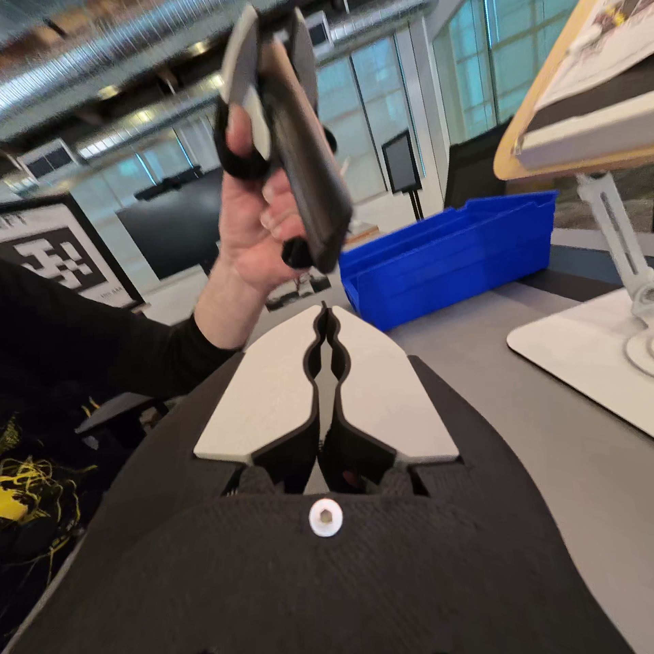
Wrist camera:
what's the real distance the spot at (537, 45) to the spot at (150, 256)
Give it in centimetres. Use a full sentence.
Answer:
The spot at (537, 45) and the spot at (150, 256) are 635.0 centimetres apart.
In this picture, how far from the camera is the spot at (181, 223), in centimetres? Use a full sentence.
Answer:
The spot at (181, 223) is at a depth of 354.8 centimetres.
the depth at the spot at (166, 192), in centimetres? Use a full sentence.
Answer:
The spot at (166, 192) is at a depth of 341.2 centimetres.
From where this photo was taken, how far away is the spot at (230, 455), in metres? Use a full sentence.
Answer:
The range from the camera to the spot at (230, 455) is 0.063 metres.
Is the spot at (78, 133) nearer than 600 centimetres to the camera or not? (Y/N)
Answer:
Y
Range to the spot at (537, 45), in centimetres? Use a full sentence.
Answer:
From the viewpoint of this photo, the spot at (537, 45) is 405.6 centimetres away.
